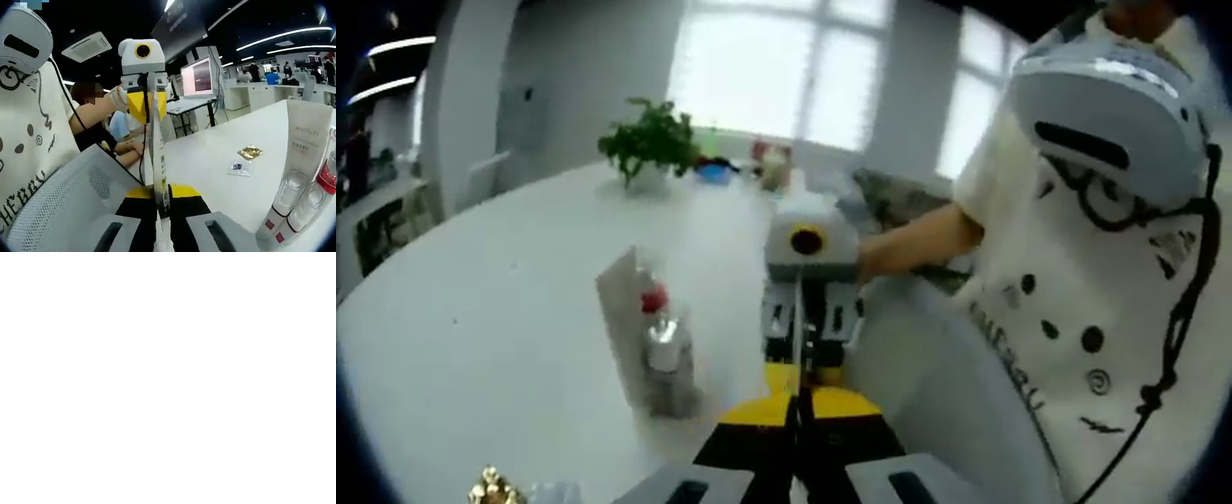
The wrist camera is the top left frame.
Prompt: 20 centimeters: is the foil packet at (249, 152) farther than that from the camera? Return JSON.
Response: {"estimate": true}

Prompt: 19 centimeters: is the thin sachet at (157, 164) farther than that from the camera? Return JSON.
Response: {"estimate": false}

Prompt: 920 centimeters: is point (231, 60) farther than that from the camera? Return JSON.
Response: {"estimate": false}

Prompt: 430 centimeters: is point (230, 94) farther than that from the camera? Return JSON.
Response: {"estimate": false}

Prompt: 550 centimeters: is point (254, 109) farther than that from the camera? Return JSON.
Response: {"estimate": false}

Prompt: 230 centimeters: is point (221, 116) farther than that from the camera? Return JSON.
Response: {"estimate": true}

